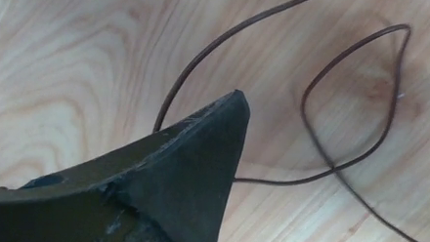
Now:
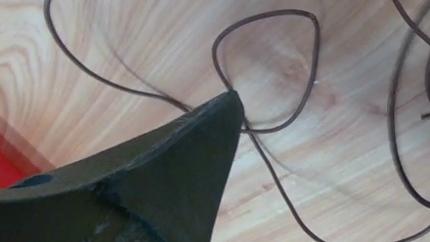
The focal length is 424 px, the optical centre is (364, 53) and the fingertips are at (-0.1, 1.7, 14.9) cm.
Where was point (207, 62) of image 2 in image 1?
[283, 108]
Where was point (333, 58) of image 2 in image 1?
[418, 64]
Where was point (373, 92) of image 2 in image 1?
out of view
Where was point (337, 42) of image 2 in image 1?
[421, 47]
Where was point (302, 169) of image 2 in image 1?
[390, 195]
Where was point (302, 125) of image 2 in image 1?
[389, 146]
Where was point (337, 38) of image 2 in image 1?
[421, 43]
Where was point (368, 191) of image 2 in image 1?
out of view
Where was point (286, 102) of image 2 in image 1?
[372, 126]
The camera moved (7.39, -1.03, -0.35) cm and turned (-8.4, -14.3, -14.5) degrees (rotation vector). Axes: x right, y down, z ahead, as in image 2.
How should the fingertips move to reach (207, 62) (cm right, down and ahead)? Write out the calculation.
Same point in image 1: (283, 108)
Lens distortion: small
With the camera's turn undone = (283, 108) rotated by (8.4, 14.3, 14.5) degrees = (386, 37)
Parallax in x = 386 - 207 = 179 px
Pixels from centre = 386 - 364 = 22 px
Depth = (focal length * move right - pixels from centre * move ahead) / parallax = (424 * 7.39 - 22 * (-0.35)) / 179 = (3133.36 - (-7.7)) / 179 = 3141.06 / 179 = 17.5 cm
Right of the camera = (x - centre x) * depth / focal length = (207 - 364) * 17.5 / 424 = -6.5 cm
Down from the camera = (y - centre y) * depth / focal length = (62 - 53) * 17.5 / 424 = 0.4 cm
From the fingertips = (right, down, depth) - fingertips = (-6.5, 0.4, 17.5) - (-0.1, 1.7, 14.9) = (-6.4, -1.3, 2.6) cm
Between the fingers? no
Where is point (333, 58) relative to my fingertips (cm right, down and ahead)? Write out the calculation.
Same point in image 1: (418, 64)
Lens distortion: small
With the camera's turn undone = (418, 64) rotated by (8.4, 14.3, 14.5) degrees = (534, 29)
Parallax in x = 534 - 333 = 201 px
Pixels from centre = 534 - 364 = 170 px
Depth = (focal length * move right - pixels from centre * move ahead) / parallax = (424 * 7.39 - 170 * (-0.35)) / 201 = (3133.36 - (-59.5)) / 201 = 3192.86 / 201 = 15.9 cm
Right of the camera = (x - centre x) * depth / focal length = (333 - 364) * 15.9 / 424 = -1.2 cm
Down from the camera = (y - centre y) * depth / focal length = (58 - 53) * 15.9 / 424 = 0.2 cm
From the fingertips = (right, down, depth) - fingertips = (-1.2, 0.2, 15.9) - (-0.1, 1.7, 14.9) = (-1.1, -1.5, 1.0) cm
Between the fingers? no
